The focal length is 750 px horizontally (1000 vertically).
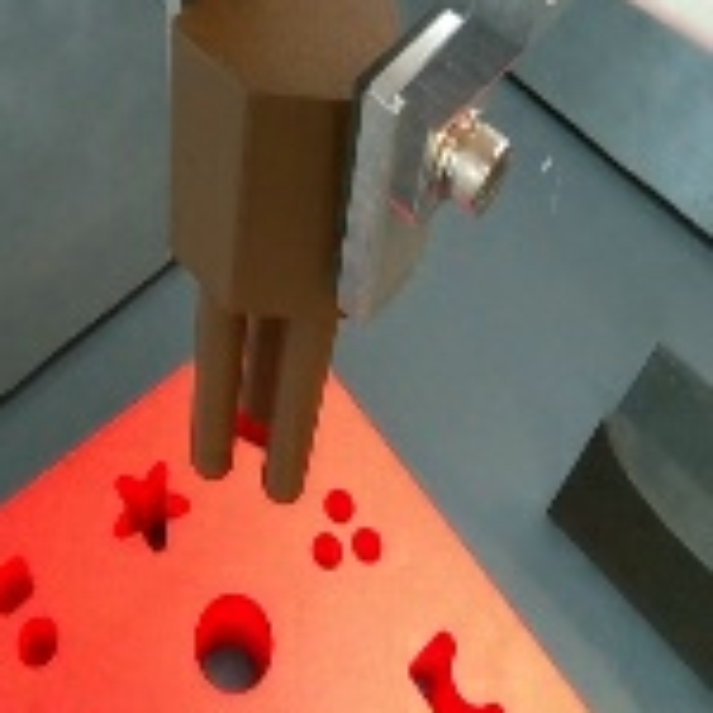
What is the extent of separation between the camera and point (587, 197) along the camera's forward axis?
0.591m

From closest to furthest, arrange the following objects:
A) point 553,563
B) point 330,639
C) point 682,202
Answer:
point 330,639
point 553,563
point 682,202

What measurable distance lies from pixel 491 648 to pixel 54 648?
0.204 meters

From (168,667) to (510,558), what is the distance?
0.205m

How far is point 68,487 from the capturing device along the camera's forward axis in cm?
35.1

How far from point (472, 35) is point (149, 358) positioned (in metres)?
0.366

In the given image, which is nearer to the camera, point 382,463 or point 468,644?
point 468,644

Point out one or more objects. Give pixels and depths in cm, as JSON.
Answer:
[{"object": "red board", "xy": [149, 686], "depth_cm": 31.7}]

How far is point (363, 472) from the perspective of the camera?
387 mm

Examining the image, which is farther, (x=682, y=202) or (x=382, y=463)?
(x=682, y=202)

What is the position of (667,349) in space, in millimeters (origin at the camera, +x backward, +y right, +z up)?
(-482, 185, 3)

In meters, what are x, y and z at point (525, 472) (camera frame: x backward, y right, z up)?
(-0.467, 0.099, -0.052)

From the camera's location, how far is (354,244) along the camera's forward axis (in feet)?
0.436

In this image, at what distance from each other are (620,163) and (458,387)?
0.728 ft

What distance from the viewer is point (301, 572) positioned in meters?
0.355

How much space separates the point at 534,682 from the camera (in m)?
0.354

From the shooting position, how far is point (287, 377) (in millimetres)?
172

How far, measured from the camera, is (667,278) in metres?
0.564
